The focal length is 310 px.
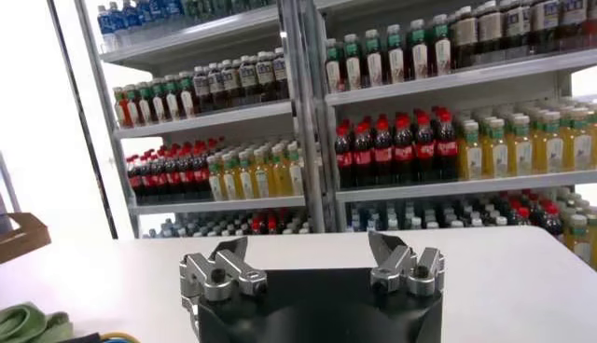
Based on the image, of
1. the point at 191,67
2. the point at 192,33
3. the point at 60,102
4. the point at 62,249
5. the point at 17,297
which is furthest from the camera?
the point at 60,102

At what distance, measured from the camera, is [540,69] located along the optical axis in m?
0.919

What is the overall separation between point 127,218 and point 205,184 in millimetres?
1432

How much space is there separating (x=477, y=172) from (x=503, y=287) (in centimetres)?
74.1

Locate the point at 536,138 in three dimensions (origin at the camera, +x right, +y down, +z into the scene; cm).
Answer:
(75.2, -12.1, 96.8)

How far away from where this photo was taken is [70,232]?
2546 millimetres

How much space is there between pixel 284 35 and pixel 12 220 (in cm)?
297.1

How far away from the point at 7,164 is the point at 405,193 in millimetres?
3182

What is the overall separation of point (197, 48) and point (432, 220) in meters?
1.250

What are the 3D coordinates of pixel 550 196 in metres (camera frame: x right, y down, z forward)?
(0.925, 0.073, 1.124)

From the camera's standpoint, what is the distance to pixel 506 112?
1.077 metres

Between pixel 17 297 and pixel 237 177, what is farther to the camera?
pixel 237 177

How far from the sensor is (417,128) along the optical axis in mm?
1085

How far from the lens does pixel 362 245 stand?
557mm

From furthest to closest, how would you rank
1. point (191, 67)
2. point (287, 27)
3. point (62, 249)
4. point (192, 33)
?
1. point (191, 67)
2. point (192, 33)
3. point (287, 27)
4. point (62, 249)

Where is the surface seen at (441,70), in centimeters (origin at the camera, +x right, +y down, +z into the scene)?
(47.4, -35.7, 102.6)

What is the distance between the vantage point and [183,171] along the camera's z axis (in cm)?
133.5

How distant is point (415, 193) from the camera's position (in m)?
1.072

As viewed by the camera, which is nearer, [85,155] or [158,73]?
[158,73]

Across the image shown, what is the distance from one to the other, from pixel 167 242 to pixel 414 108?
1.103m

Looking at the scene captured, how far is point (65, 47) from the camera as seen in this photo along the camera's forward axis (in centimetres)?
124.4

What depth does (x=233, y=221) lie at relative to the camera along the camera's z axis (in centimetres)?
146.9

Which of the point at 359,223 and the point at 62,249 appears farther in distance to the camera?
the point at 359,223
